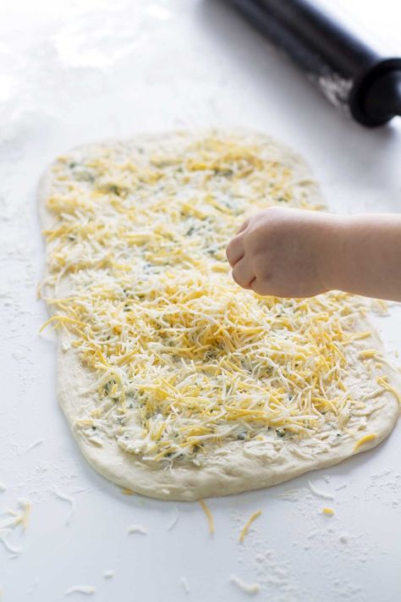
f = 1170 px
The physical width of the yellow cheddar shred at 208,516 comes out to 0.004 m.
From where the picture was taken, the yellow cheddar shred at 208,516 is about 0.671 m away.
